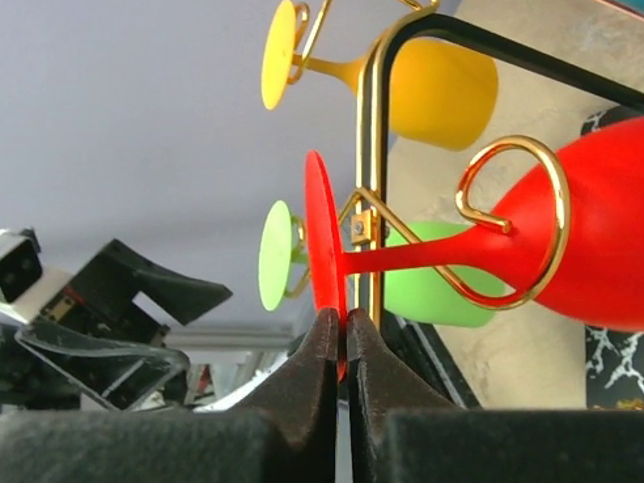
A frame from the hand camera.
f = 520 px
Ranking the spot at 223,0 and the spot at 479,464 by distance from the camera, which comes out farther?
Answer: the spot at 223,0
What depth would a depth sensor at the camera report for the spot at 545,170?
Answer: around 6.2 inches
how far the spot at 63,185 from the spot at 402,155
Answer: around 18.3 inches
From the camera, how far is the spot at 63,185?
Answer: around 27.6 inches
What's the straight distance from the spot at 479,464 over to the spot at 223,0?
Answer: around 26.4 inches
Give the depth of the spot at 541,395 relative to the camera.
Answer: around 18.9 inches
